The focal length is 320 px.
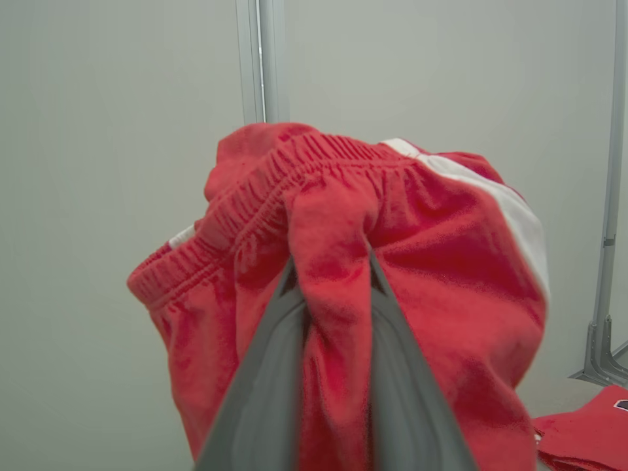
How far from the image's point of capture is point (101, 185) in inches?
16.89

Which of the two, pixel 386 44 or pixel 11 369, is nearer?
pixel 11 369

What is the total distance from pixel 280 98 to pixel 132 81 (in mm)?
194

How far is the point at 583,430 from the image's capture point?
0.412m

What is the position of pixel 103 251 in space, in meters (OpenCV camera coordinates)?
(-0.270, 0.020, 0.430)

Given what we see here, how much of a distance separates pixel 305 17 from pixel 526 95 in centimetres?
50.8

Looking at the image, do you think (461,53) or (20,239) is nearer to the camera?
(20,239)

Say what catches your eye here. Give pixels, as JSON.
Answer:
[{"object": "garment", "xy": [341, 275]}]

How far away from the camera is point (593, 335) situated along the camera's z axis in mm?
882

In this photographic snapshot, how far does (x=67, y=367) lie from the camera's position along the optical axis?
1.411 ft

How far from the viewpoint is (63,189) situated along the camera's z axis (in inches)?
16.29

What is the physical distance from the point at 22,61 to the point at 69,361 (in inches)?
14.62

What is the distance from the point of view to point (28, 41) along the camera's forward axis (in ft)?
1.236

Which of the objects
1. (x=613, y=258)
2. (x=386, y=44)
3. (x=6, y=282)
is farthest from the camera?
(x=613, y=258)

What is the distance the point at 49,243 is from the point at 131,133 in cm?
16.8

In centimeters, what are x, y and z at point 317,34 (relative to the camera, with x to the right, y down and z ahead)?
(0.6, -30.8, 48.0)

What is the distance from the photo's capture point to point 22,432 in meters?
0.420

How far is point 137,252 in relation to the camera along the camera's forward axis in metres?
0.443
